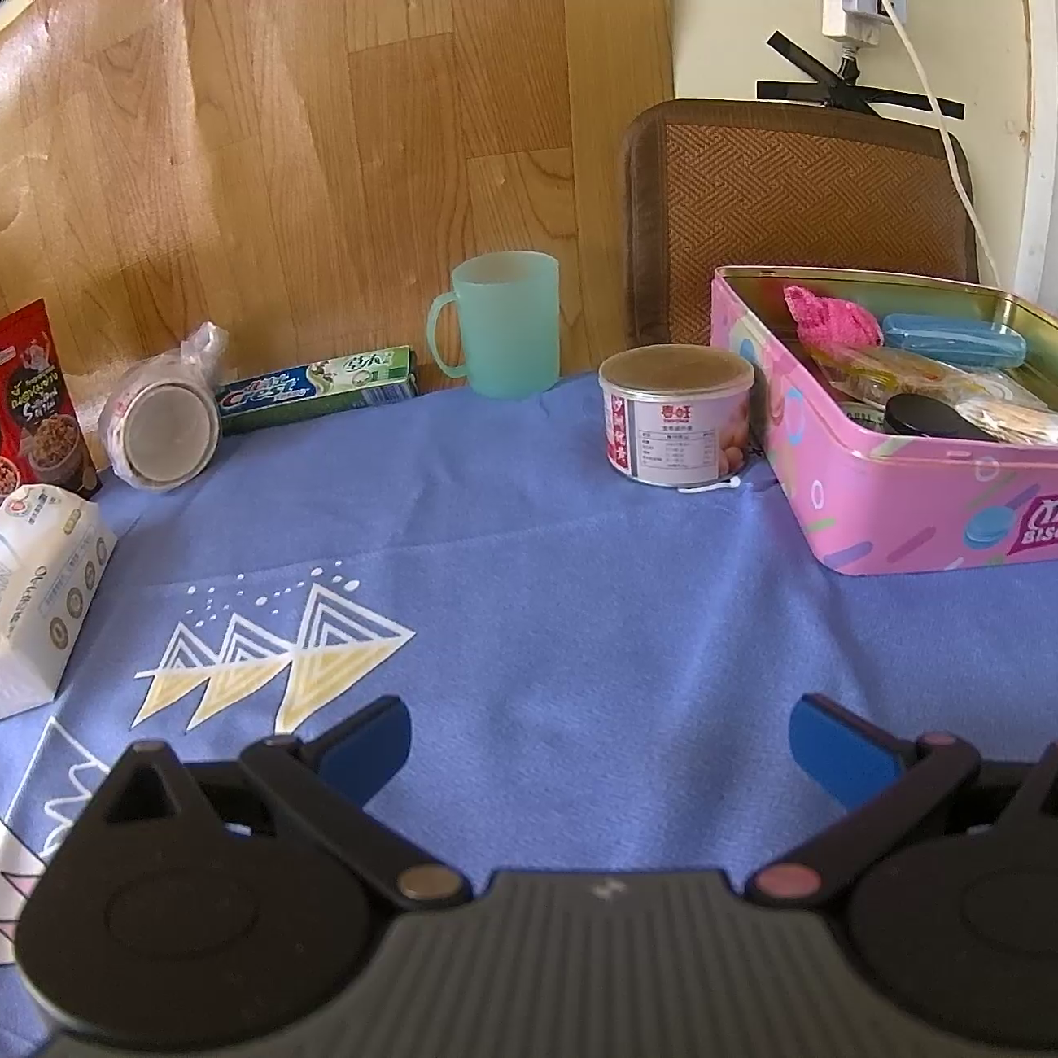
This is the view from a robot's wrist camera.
Edge to edge, how wide is the can? In cm, please. Tell me briefly.
Maybe 7.4 centimetres.

How far apart, point to point, are the toothpaste box located at (317,389) and the blue cloth located at (560,587)? In cm, please. Tell me briefly.
Around 30.8 centimetres, point to point.

Any idea how far the green mug located at (500,325) is from the bagged roll located at (161,424)? In cm, please. Tell me briefly.
They're about 26.3 centimetres apart.

Which is closest to the camera between the can and the bagged roll? Tell me briefly.
That would be the can.

If I'm looking through this camera, how far away is the toothpaste box? In cm, please. Tell me briefly.
I'd say 42.7 centimetres.

